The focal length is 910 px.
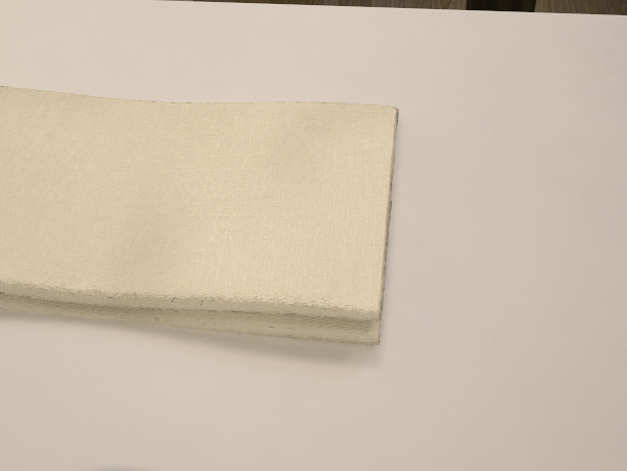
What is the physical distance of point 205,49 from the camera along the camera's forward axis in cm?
53

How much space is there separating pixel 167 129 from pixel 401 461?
0.71ft

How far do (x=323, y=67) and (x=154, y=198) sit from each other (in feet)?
0.45

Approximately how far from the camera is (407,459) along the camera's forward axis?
15.0 inches

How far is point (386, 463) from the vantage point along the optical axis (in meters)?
0.38

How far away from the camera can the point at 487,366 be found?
403mm

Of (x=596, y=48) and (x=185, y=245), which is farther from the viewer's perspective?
(x=596, y=48)

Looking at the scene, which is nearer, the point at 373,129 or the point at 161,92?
the point at 373,129

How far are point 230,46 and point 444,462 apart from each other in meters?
0.28

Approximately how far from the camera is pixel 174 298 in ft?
1.35

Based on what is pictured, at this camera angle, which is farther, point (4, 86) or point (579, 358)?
point (4, 86)

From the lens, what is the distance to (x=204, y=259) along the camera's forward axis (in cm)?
42

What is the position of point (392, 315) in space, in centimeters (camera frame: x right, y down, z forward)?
(4, 4, 42)

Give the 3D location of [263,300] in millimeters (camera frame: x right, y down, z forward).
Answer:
(-22, 28, 401)

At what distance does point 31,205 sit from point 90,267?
5 cm

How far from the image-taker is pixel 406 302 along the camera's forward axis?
1.39ft

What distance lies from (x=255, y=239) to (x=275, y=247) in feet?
0.04

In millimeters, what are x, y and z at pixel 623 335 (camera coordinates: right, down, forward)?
(134, 43, 411)

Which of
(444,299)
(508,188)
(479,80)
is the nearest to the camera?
(444,299)

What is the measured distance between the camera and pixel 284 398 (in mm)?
398

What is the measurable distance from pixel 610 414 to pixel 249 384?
0.15 metres

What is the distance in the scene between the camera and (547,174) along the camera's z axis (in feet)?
1.53

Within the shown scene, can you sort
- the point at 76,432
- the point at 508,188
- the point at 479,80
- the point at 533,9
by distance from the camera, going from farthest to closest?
the point at 533,9 > the point at 479,80 > the point at 508,188 > the point at 76,432
